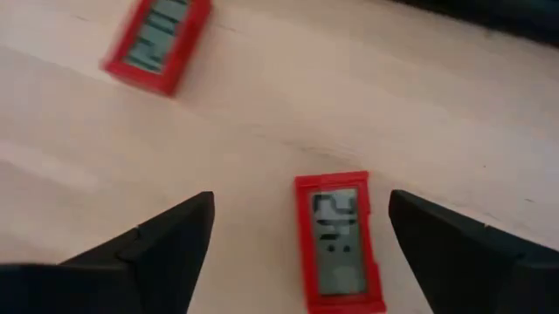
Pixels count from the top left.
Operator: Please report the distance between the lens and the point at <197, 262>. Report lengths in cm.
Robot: around 9 centimetres
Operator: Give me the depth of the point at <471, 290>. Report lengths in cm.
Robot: around 7 centimetres
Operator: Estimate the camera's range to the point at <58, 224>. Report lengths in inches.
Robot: around 6 inches
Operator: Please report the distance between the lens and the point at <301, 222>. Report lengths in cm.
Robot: around 13 centimetres
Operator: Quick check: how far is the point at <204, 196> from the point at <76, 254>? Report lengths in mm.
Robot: around 92 millimetres
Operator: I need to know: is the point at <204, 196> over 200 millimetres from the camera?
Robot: nope
